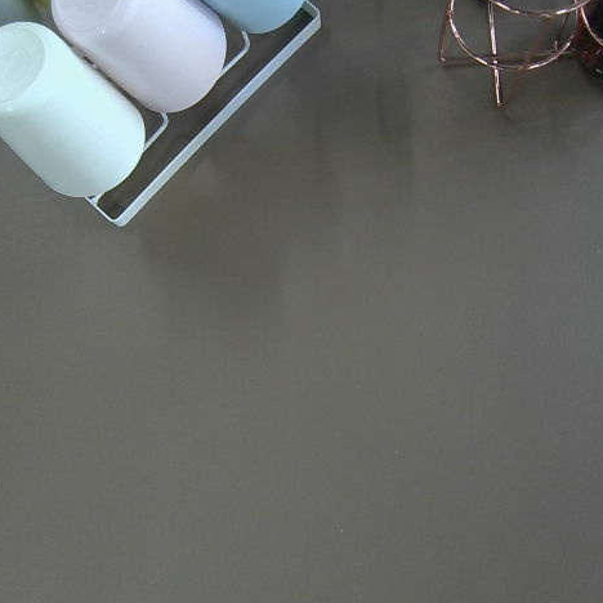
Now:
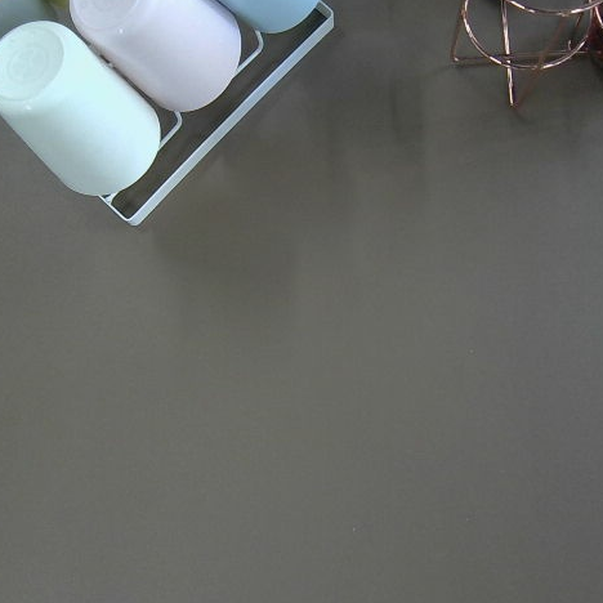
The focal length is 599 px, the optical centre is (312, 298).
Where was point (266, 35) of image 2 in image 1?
[251, 35]
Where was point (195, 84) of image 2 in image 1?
[179, 85]
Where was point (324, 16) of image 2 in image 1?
[310, 15]
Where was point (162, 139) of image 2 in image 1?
[148, 140]
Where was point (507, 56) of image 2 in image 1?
[493, 56]
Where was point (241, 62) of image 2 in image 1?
[227, 62]
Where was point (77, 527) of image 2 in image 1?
[64, 531]
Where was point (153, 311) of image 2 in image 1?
[140, 312]
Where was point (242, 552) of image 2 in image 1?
[230, 554]
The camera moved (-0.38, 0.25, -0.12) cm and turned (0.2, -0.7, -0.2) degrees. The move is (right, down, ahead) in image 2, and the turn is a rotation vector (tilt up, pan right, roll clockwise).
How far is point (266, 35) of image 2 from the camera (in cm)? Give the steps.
Same point in image 1: (251, 35)
Lens distortion: small
With the camera's turn undone = (251, 35) rotated by (-0.2, 0.7, 0.2) degrees = (259, 38)
Parallax in x = 259 − 266 = -7 px, too small to triangulate
Depth ≈ 47.6 cm
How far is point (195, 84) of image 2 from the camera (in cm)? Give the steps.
Same point in image 1: (179, 85)
Lens distortion: small
With the camera's turn undone = (179, 85) rotated by (-0.2, 0.7, 0.2) degrees = (188, 87)
Parallax in x = 188 − 195 = -7 px, too small to triangulate
Depth ≈ 36.4 cm
